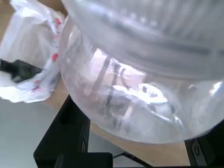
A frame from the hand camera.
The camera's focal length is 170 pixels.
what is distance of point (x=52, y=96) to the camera Estimated at 51.5 centimeters.
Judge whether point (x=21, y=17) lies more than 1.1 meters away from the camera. Nope.
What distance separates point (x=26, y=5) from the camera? 48.1 centimeters or so.
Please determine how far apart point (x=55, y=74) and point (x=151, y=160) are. It's about 33.8 centimeters.
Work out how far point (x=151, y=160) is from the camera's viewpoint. Roughly 33.5 centimeters from the viewpoint.
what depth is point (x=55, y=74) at Roughly 48.2 centimeters from the viewpoint.
